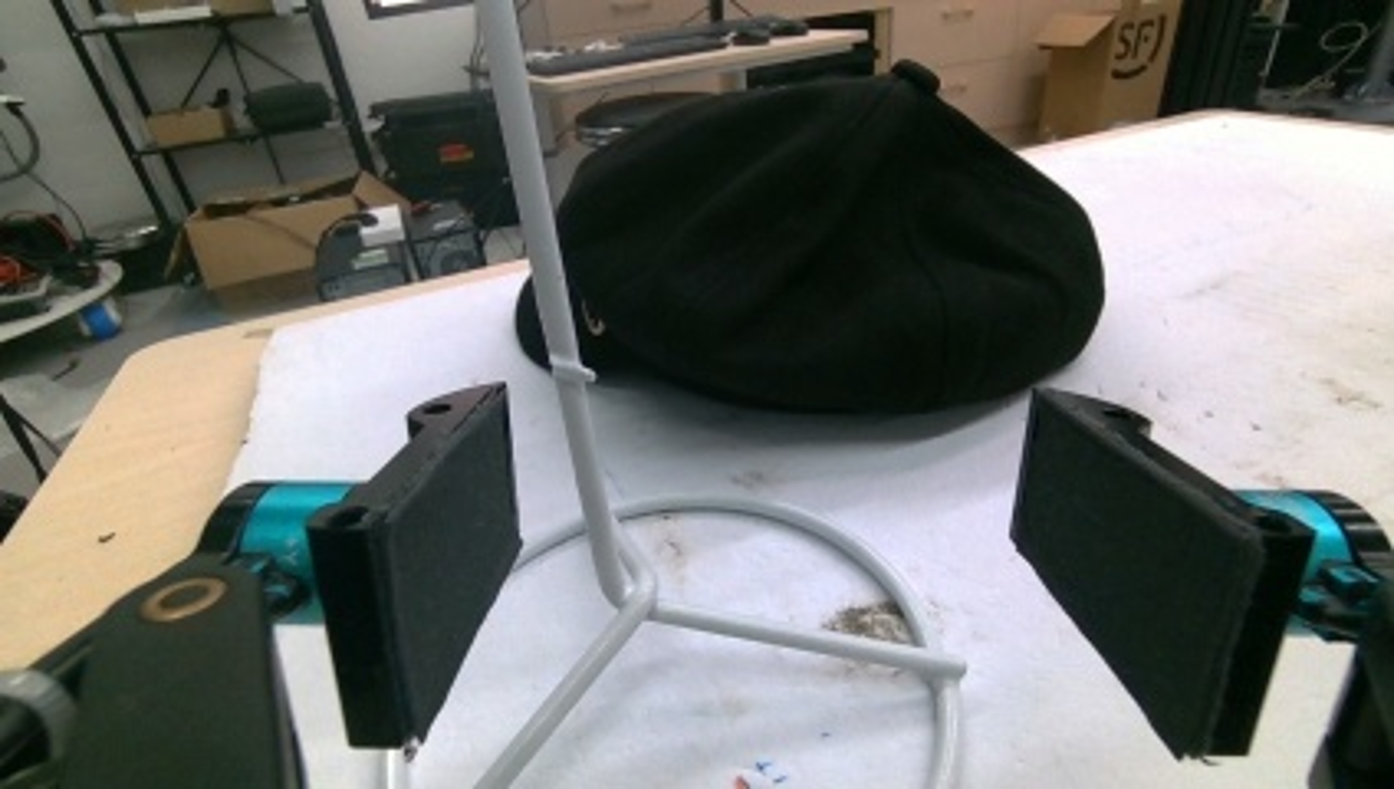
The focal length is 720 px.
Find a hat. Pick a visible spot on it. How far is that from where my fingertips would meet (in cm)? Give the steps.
Where the fingertips would meet: pixel (758, 441), depth ~ 11.4 cm
Hat: pixel (830, 258), depth ~ 25.4 cm
Forward = object depth - fingertip depth = 25.4 - 11.4 = 14.0 cm
Right of the fingertips ~ 3.7 cm
Down from the fingertips ~ -5.6 cm
Straight-line distance = sqrt(forward**2 + right**2 + down**2) = sqrt(14.0**2 + 3.7**2 + (-5.6)**2) = 15.5 cm
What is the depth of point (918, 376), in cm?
25.0
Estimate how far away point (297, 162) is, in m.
2.81
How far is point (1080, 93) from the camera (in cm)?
270.4
